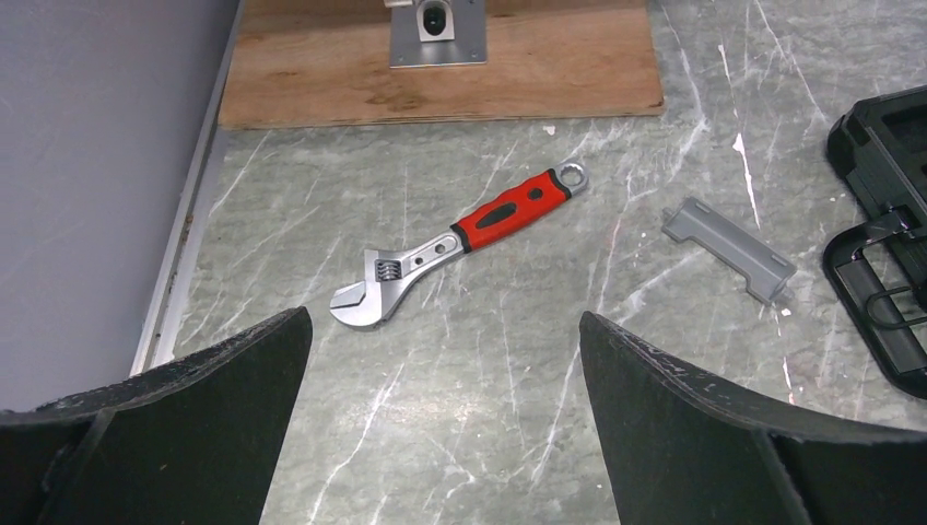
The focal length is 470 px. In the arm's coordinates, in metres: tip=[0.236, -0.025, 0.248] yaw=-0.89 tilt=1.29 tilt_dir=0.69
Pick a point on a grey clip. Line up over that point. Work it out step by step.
Grey clip: pixel (696, 223)
Going straight down, the gripper lands at: (463, 407)
Error right in the picture ≈ 0.201 m
Error up in the picture ≈ 0.151 m
Picture right, in the arm's axes = (cos(yaw), sin(yaw)) = (cos(-0.89), sin(-0.89)) = (0.629, -0.777)
Picture up, in the arm's axes = (-sin(yaw), cos(yaw)) = (0.777, 0.629)
Move = error right × picture right + error up × picture up = 0.201 × (0.629, -0.777) + 0.151 × (0.777, 0.629) = (0.244, -0.061) m
Goal = tip + move = (0.236, -0.025) + (0.244, -0.061) = (0.480, -0.086) m
Distance to move = √(0.244² + (-0.061)²) = 0.252 m
Already lined up (within 0.02 m)? 0.252 ≥ 0.02, so no
